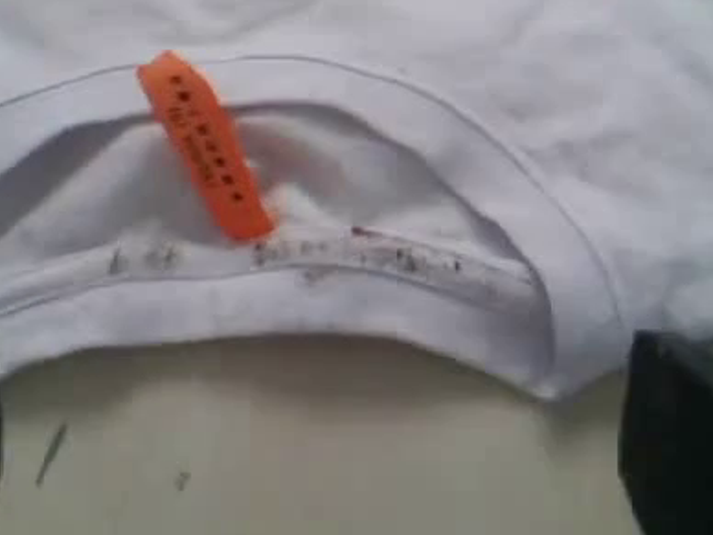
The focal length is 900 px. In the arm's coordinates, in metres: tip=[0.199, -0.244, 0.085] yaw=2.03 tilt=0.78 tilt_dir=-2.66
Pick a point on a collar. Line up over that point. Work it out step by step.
Collar: at (272, 261)
Spot straight below the gripper: (318, 469)
Gap right in the picture ≈ -0.011 m
Gap up in the picture ≈ 0.049 m
Picture right, in the arm's axes = (cos(yaw), sin(yaw)) = (cos(2.03), sin(2.03)) = (-0.443, 0.896)
Picture up, in the arm's axes = (-sin(yaw), cos(yaw)) = (-0.896, -0.443)
Move = gap right · picture right + gap up · picture up = -0.011 · (-0.443, 0.896) + 0.049 · (-0.896, -0.443) = (-0.039, -0.032) m
Goal = tip + move = (0.199, -0.244) + (-0.039, -0.032) = (0.160, -0.276) m
Distance to move = √((-0.039)² + (-0.032)²) = 0.050 m
Lined up to begin with (within 0.02 m)? 0.050 ≥ 0.02, so no
